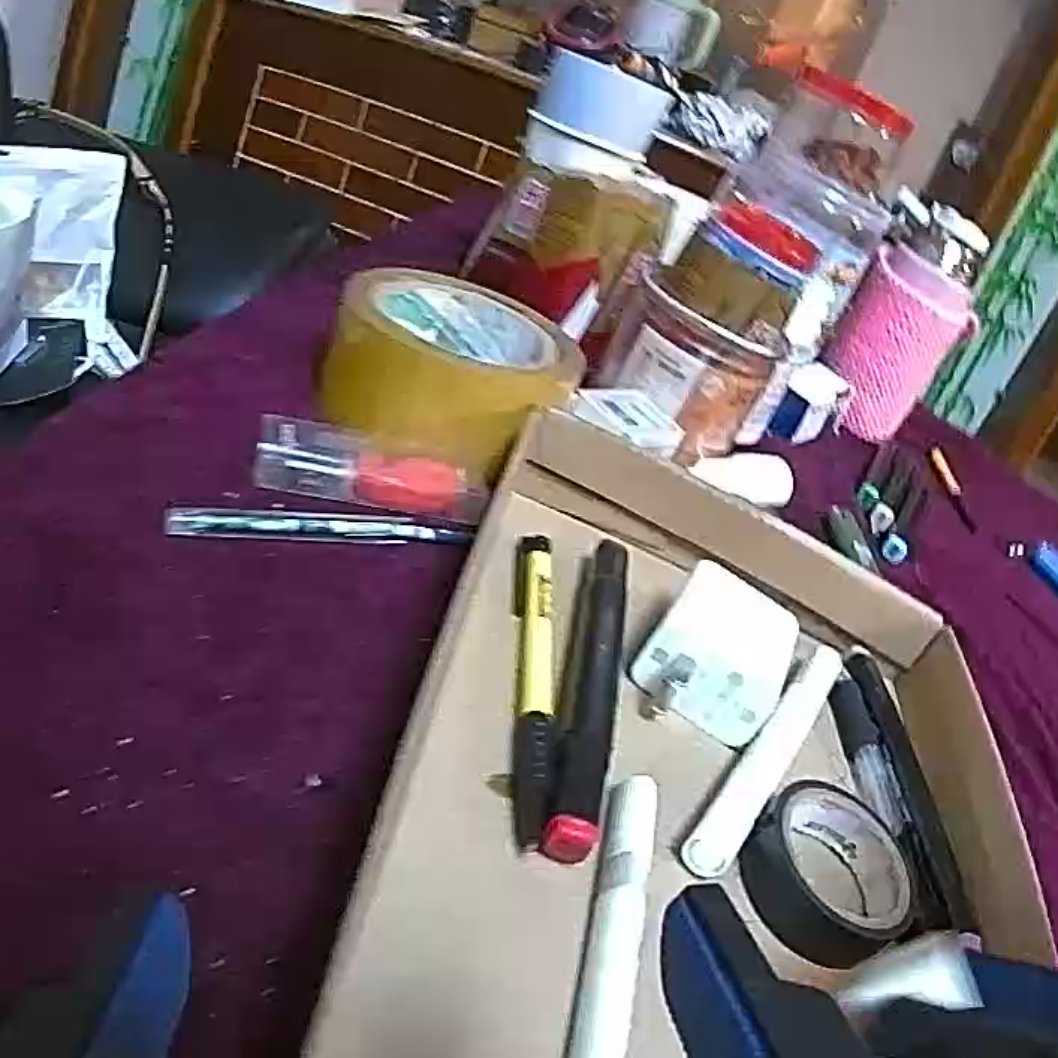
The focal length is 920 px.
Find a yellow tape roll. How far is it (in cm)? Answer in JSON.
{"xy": [443, 367], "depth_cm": 34.5}
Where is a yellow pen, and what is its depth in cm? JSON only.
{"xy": [534, 563], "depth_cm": 32.7}
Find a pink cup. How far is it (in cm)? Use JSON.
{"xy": [909, 313], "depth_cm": 55.5}
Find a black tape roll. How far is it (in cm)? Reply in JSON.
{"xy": [784, 894], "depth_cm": 24.4}
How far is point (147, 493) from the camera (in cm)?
30.3
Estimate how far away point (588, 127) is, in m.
0.449
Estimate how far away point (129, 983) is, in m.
0.098
